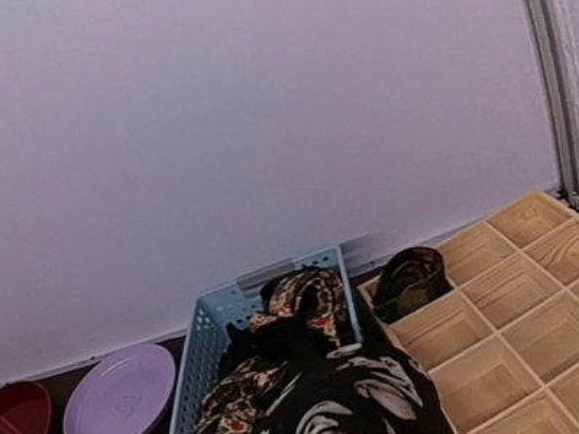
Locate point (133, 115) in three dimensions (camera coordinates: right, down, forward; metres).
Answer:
(-0.201, -0.130, 0.605)

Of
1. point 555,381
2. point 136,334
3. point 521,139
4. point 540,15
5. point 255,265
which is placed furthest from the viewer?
point 136,334

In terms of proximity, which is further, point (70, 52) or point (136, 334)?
point (136, 334)

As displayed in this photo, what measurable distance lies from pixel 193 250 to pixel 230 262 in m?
0.057

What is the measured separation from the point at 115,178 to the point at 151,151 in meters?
0.070

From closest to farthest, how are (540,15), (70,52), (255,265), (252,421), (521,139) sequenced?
(252,421)
(540,15)
(70,52)
(521,139)
(255,265)

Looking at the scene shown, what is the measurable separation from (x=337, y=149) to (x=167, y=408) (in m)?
0.402

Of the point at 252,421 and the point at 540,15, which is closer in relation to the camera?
the point at 252,421

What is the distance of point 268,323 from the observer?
0.569m

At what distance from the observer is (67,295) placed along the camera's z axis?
2.441ft

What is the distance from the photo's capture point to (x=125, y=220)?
678 millimetres

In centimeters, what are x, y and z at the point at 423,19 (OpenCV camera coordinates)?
(16.1, -23.9, 54.8)

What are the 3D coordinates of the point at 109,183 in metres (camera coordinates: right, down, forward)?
(-0.250, -0.046, 0.650)

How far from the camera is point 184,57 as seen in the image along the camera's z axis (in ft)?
1.872

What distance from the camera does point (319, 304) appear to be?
0.564 meters

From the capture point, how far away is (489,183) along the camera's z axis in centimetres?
65.4

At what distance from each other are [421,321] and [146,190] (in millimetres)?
397

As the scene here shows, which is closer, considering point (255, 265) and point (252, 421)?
point (252, 421)

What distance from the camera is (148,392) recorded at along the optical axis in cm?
64.2

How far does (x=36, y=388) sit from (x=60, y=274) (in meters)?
0.209

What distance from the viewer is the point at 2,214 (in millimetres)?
673

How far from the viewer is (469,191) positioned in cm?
66.0

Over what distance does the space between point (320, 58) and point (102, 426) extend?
1.893 feet
